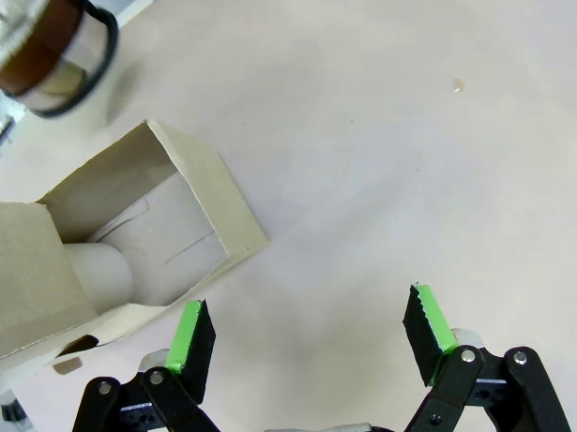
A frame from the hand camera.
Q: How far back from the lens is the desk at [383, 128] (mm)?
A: 235 millimeters.
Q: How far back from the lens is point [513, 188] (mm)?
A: 217 millimeters.
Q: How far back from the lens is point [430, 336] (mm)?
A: 105 millimeters.
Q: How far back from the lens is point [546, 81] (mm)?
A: 215 millimeters.
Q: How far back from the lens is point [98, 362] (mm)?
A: 261 millimeters.
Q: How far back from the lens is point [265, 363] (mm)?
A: 238 millimeters.
